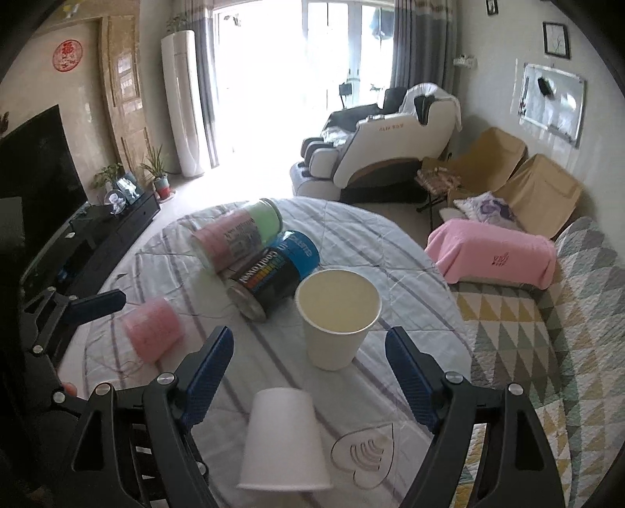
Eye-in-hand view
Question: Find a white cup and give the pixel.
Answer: (283, 442)

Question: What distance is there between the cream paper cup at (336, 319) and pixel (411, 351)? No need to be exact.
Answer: 14 cm.

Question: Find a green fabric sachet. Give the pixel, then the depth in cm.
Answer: Not in the image.

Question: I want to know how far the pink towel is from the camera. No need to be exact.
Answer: 64 cm.

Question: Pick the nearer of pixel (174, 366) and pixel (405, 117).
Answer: Pixel (174, 366).

